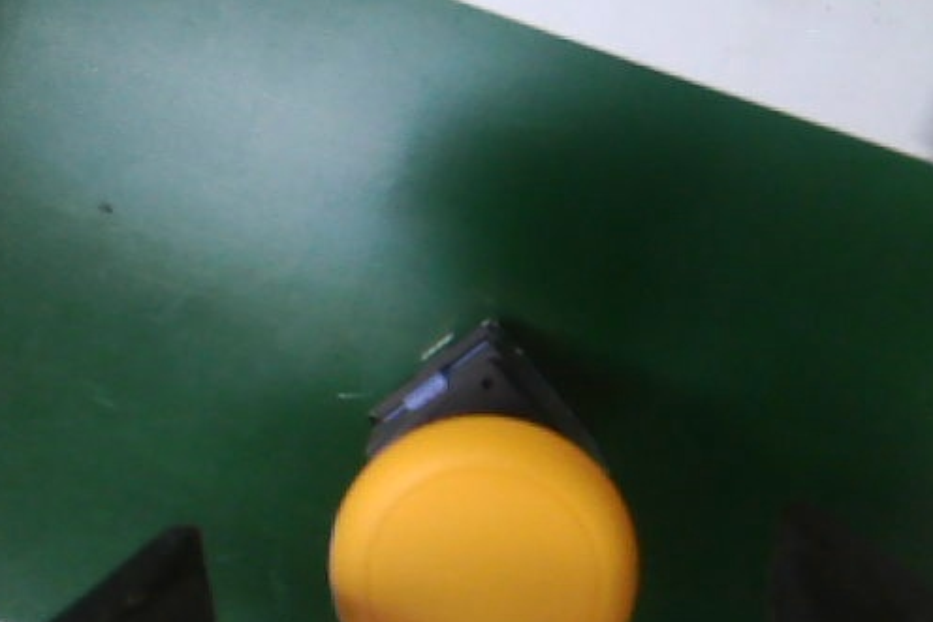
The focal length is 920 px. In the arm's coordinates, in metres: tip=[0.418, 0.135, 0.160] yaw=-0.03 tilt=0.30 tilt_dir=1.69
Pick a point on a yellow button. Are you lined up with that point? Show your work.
Yellow button: at (486, 564)
Where the gripper would land: (500, 588)
Gap right in the picture: about -0.001 m
Gap up in the picture: about 0.005 m
Picture right, in the arm's axes = (cos(yaw), sin(yaw)) = (cos(-0.03), sin(-0.03)) = (1.000, -0.030)
Picture up, in the arm's axes = (-sin(yaw), cos(yaw)) = (0.030, 1.000)
Move = gap right * picture right + gap up * picture up = -0.001 * (1.000, -0.030) + 0.005 * (0.030, 1.000) = (-0.001, 0.005) m
Goal = tip + move = (0.418, 0.135) + (-0.001, 0.005) = (0.417, 0.140) m
Length of the move = sqrt((-0.001)^2 + 0.005^2) = 0.005 m
Lined up (within 0.02 m)? 0.005 < 0.02, so yes
